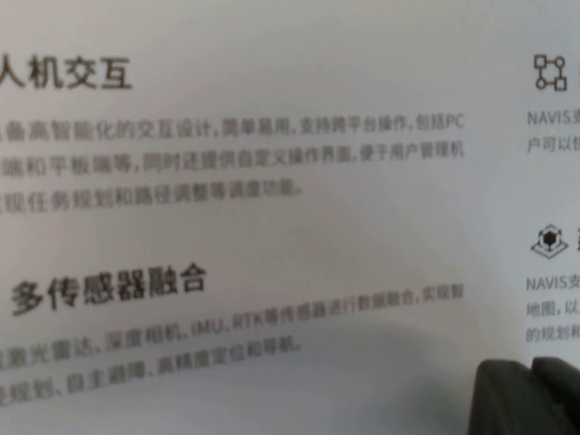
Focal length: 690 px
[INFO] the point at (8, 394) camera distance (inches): 5
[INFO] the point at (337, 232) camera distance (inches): 5
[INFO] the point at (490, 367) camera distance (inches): 4
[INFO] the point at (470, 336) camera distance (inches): 6
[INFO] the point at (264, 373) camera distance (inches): 5
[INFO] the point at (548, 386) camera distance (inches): 4
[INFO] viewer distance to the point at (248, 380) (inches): 5
